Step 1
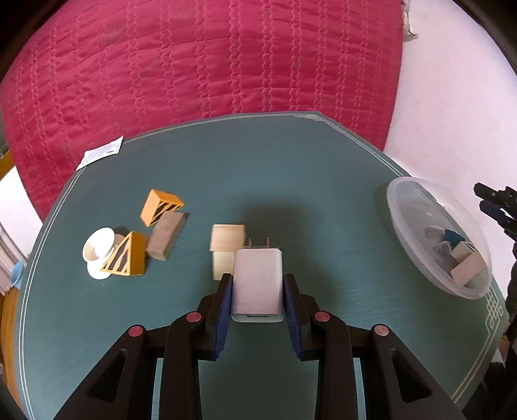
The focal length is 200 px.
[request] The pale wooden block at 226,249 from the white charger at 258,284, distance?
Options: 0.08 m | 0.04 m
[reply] 0.08 m
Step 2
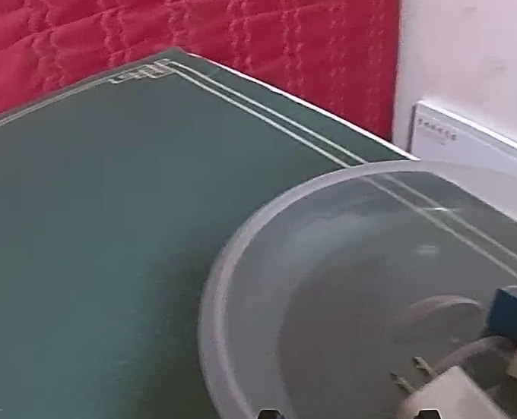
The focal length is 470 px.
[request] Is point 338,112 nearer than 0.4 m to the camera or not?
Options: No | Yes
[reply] No
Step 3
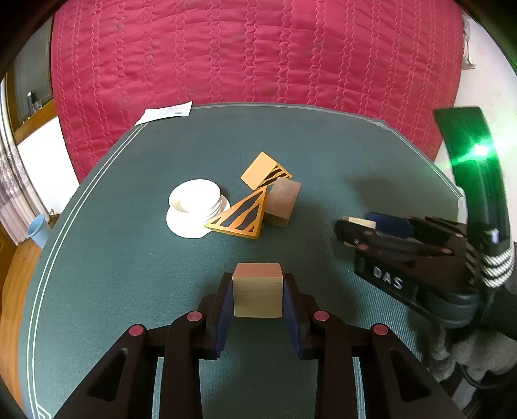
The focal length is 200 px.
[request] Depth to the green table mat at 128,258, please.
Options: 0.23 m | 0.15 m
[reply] 0.15 m
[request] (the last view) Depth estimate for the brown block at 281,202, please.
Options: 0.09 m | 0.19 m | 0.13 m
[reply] 0.19 m
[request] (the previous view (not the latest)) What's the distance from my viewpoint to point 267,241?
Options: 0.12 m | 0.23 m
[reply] 0.23 m
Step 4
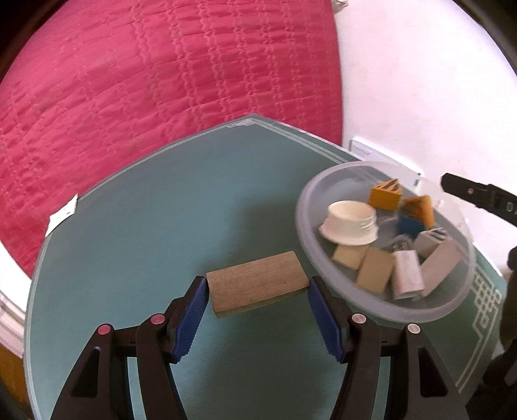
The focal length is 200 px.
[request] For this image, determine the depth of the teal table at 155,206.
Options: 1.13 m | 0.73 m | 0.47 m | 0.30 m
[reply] 0.30 m
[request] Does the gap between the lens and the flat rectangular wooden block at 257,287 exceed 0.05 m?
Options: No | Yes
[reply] Yes
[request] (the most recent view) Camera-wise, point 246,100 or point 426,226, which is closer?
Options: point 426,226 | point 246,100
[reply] point 426,226
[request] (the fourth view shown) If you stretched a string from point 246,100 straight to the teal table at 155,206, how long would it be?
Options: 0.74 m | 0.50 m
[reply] 0.50 m
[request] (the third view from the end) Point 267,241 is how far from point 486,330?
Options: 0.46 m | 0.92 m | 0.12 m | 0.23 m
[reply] 0.12 m
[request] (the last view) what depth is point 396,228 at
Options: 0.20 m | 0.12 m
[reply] 0.20 m
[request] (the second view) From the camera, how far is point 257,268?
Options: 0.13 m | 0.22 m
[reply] 0.22 m
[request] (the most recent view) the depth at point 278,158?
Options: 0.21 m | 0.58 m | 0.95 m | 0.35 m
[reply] 0.35 m
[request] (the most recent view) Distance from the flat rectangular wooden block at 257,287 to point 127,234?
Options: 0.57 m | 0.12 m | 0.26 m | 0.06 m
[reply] 0.26 m
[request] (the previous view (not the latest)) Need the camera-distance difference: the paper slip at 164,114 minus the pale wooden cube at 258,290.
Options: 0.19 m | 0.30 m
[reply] 0.30 m
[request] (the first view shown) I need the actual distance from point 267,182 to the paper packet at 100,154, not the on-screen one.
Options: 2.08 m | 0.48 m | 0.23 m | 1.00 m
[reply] 0.48 m
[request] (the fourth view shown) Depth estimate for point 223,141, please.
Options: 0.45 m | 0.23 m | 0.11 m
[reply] 0.45 m
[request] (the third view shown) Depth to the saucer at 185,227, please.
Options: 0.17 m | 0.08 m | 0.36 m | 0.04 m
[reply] 0.17 m
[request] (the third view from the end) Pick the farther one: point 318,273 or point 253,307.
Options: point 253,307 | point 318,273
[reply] point 318,273
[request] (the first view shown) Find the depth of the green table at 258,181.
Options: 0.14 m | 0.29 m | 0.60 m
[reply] 0.29 m
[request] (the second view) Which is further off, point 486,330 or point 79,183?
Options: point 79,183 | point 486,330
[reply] point 79,183
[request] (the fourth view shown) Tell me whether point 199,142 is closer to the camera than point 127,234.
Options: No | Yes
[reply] No
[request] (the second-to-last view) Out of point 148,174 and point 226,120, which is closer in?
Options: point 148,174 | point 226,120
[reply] point 148,174
